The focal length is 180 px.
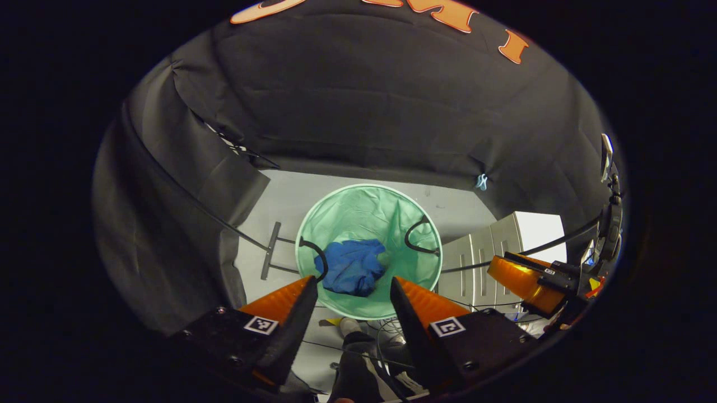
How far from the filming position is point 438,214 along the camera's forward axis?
973 millimetres

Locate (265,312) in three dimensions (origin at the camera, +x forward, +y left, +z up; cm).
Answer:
(7.9, 5.6, -7.4)

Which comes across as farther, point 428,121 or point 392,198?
point 428,121

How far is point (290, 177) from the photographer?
0.975m

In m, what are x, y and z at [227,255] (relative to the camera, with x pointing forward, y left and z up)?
(0.660, 0.629, -0.278)

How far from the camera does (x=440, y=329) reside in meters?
0.060

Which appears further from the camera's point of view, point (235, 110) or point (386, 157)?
point (386, 157)

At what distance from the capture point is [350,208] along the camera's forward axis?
0.561 meters

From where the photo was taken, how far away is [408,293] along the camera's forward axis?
11.7cm

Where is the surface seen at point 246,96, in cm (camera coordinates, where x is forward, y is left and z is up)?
(46.0, 43.0, 46.9)

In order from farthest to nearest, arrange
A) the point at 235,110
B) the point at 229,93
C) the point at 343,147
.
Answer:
1. the point at 343,147
2. the point at 235,110
3. the point at 229,93

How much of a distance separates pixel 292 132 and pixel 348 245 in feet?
1.995

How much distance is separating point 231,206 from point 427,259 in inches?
34.34

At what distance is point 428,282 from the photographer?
385mm

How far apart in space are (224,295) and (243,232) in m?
0.393

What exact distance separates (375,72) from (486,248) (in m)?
0.773

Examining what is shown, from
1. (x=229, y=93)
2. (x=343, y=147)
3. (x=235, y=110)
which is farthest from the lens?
(x=343, y=147)

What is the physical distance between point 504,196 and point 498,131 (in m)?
0.539

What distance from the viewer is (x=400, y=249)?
1.882 feet

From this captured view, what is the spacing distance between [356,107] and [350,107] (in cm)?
2.2

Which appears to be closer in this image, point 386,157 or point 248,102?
point 248,102

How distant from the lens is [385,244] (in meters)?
0.681

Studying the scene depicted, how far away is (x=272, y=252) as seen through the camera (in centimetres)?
74.3
